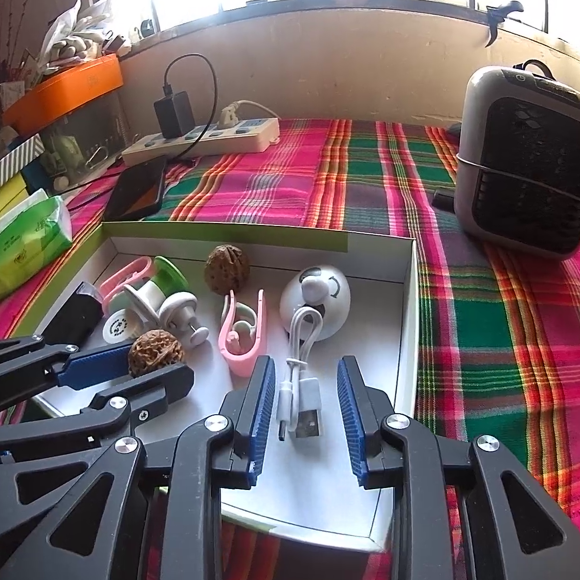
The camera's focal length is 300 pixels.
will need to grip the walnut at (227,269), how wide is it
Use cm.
2.6 cm
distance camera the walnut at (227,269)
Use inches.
6.5 in
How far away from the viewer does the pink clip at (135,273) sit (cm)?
18.6 cm
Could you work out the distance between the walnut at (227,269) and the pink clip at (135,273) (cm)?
7.6 cm
